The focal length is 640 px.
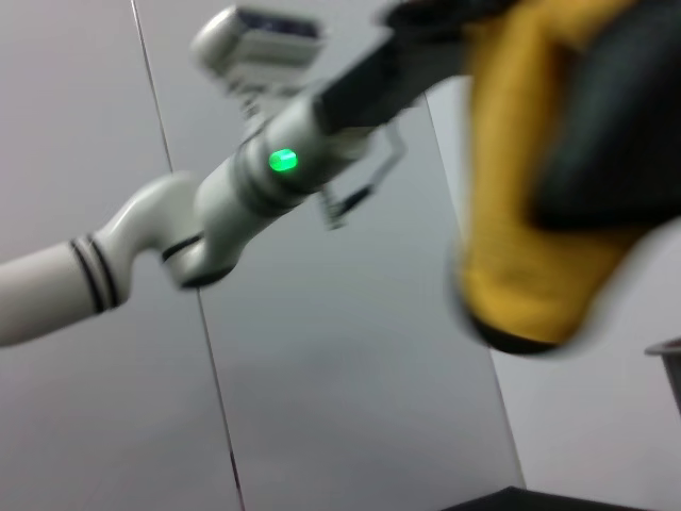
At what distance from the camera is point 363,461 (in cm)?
82.2

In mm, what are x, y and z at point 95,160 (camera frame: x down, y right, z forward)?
(-112, -293, 753)

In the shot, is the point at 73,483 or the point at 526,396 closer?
the point at 73,483

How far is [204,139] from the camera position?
2.651 feet

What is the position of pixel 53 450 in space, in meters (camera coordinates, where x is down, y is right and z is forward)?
(0.203, -0.308, 0.682)

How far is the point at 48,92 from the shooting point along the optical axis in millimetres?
747

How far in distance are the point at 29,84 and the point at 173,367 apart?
14.27 inches

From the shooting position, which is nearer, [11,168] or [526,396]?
[11,168]

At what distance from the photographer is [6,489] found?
65.8cm

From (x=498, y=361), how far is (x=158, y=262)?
491 mm

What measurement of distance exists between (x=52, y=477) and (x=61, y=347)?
0.13 m

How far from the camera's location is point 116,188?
75.7 cm

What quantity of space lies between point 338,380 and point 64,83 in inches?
19.09

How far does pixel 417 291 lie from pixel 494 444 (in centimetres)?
24.2

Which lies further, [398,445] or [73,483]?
[398,445]

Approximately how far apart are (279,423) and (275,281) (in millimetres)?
173

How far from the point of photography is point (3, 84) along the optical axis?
73.0cm

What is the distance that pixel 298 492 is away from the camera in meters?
0.78

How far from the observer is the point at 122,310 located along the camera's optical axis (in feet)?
2.41

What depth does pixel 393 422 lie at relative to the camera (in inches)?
33.37

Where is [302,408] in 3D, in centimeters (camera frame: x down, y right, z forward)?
(18.7, -5.6, 79.9)
